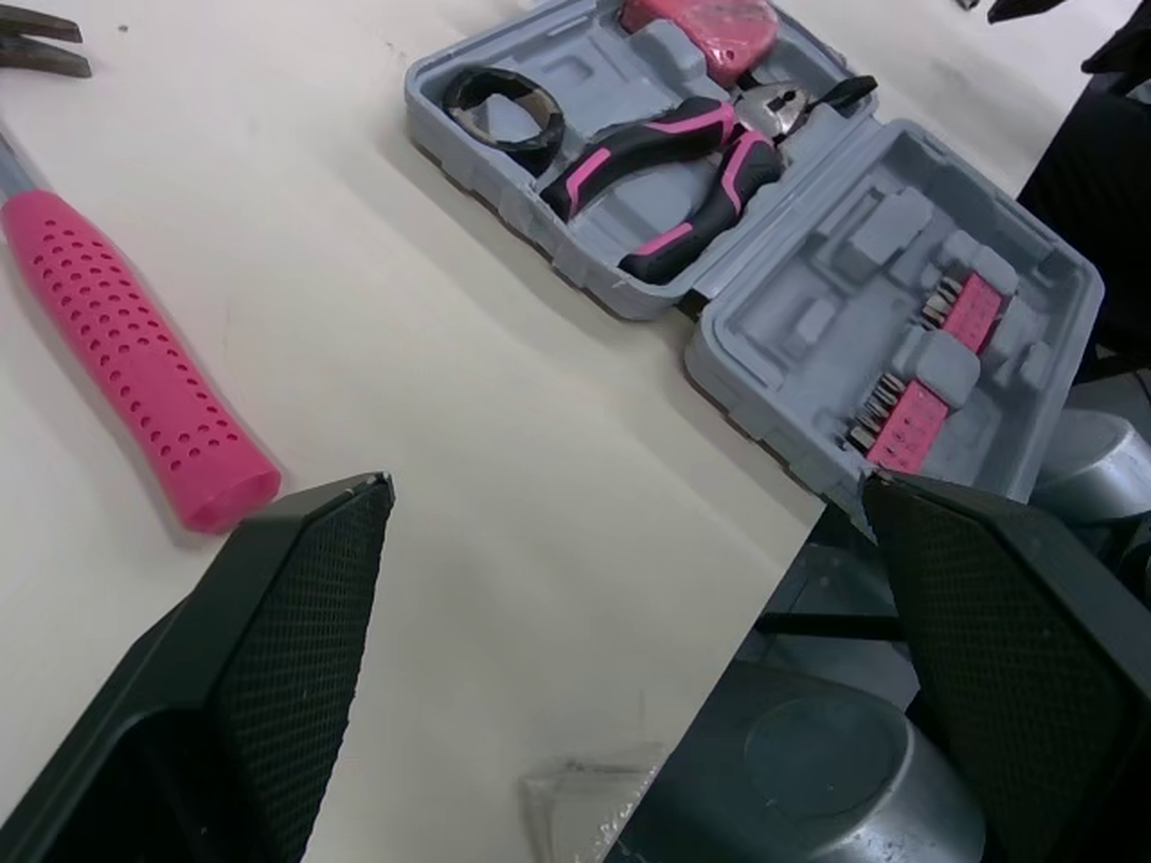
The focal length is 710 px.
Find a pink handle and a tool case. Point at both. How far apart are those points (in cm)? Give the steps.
Pink handle: at (218, 477), depth ≈ 15.9 cm
Tool case: at (817, 286), depth ≈ 26.4 cm
Offset in the image plane ≈ 18.3 cm
Depth offset = 26.4 − 15.9 = 10.5 cm
Straight-line distance = √(offset in the image plane² + depth offset²) = √(18.3² + 10.5²) = 21.1 cm
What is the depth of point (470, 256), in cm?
23.3
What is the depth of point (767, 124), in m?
0.30
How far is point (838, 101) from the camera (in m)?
0.32
